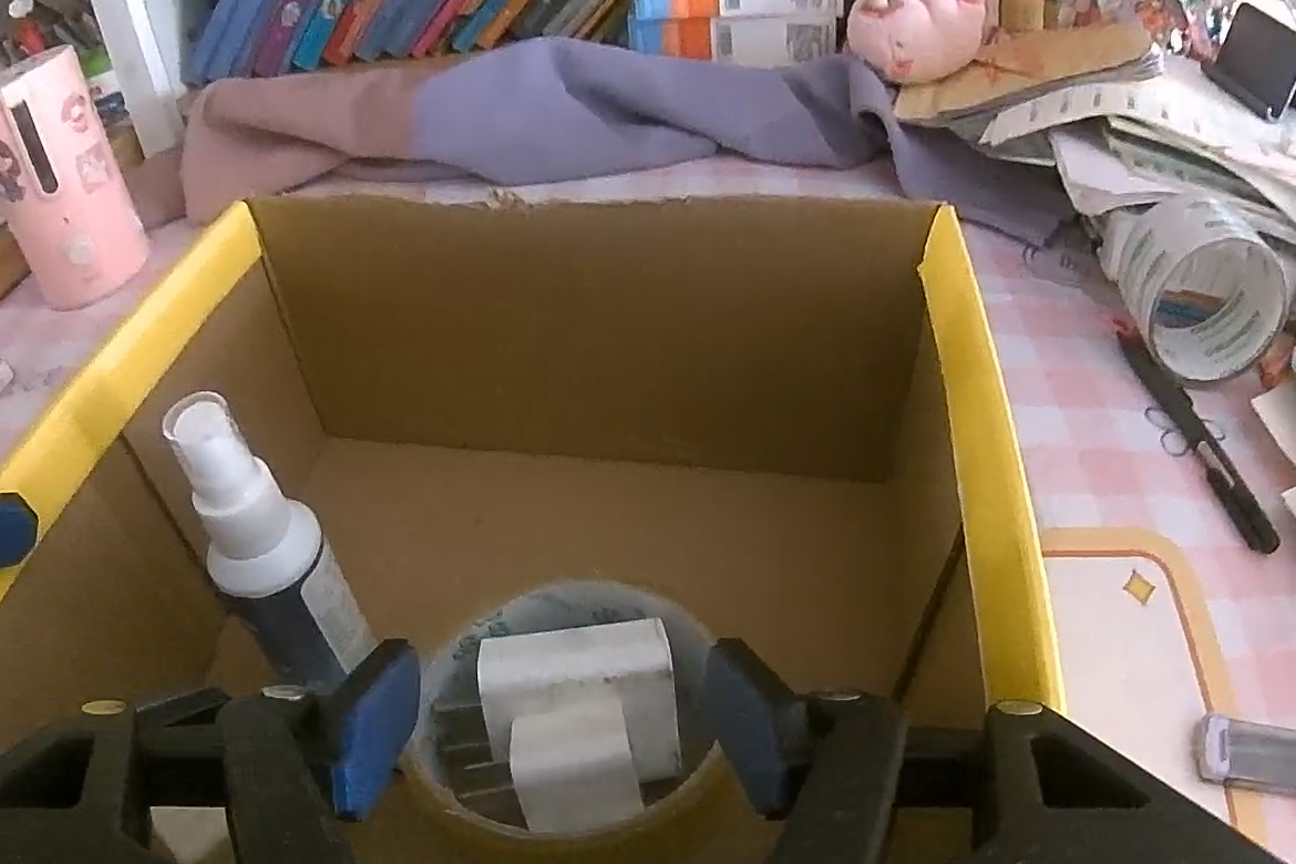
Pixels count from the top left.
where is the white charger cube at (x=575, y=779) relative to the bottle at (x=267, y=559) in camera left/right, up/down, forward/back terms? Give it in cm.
7.9 centimeters right / 5.0 centimeters down / 1.8 centimeters back
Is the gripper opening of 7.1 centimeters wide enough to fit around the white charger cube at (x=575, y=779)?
yep
